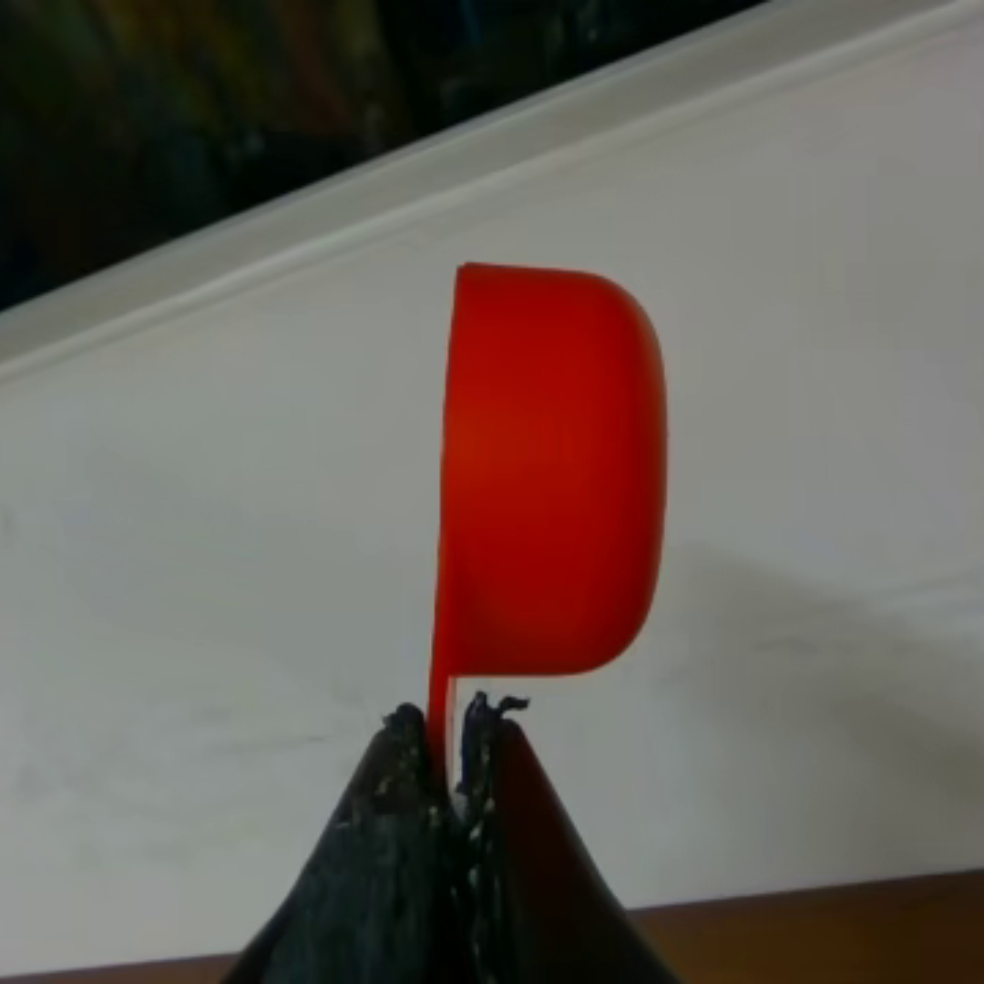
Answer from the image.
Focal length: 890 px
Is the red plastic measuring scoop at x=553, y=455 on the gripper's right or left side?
right
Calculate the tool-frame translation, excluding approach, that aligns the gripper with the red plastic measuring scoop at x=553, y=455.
0.5 inches to the right and 1.4 inches up
